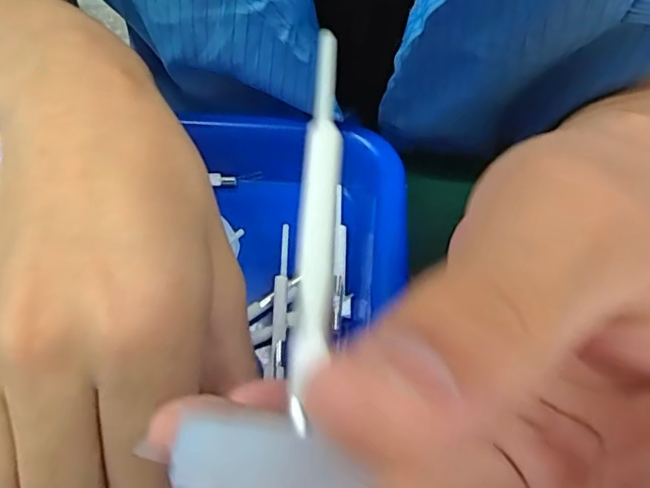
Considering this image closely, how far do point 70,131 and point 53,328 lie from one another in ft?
0.194

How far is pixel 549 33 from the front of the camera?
18.0cm

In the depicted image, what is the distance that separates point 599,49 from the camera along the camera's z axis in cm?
19.5

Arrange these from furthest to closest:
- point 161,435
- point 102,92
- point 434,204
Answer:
point 434,204 → point 102,92 → point 161,435

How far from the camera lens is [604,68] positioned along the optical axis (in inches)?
7.89

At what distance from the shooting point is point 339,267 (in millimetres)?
226

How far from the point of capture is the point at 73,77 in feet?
0.509

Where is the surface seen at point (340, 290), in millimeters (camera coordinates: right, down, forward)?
(5, 18, 221)

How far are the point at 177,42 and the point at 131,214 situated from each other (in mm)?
109

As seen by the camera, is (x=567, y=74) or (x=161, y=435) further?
(x=567, y=74)

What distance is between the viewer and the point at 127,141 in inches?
5.81

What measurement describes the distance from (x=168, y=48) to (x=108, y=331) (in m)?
0.142

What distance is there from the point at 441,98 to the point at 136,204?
13.8cm

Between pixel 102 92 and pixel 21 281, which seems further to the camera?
pixel 102 92

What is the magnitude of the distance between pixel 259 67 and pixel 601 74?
128mm

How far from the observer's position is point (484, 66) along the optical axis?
199 mm

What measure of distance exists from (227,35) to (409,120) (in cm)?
8.7

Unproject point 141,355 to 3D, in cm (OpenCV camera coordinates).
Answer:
(-4.1, 2.4, 11.9)

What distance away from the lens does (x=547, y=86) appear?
0.693ft

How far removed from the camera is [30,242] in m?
0.131

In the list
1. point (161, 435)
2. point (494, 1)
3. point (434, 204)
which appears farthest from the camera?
point (434, 204)

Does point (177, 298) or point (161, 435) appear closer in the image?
point (161, 435)

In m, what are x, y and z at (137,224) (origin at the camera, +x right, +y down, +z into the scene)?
(-0.048, -0.005, 0.132)
